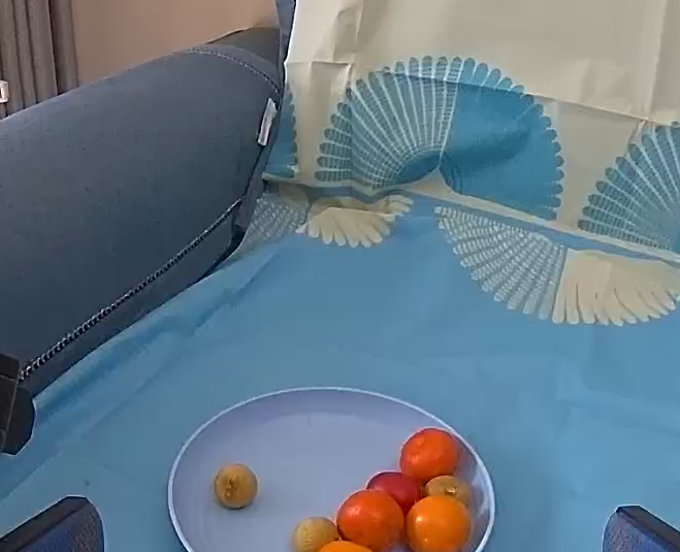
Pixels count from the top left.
If I drew a straight line from the point at (x=280, y=220) to the point at (x=666, y=363), how long would it be (cm)?
42.7 centimeters

The point at (x=674, y=169) is how far from the camera (cm)?
72.5 centimeters

What's the camera's distance to the point at (x=250, y=138) (cm)?
80.5 centimeters

Looking at this photo, is the point at (x=280, y=220) farther from the camera than the point at (x=219, y=459)?
yes

Is the point at (x=515, y=264) at less than 40 centimeters from the camera?
no

Is the point at (x=666, y=363) nearer the camera than the point at (x=192, y=490), or is it the reverse?
the point at (x=192, y=490)

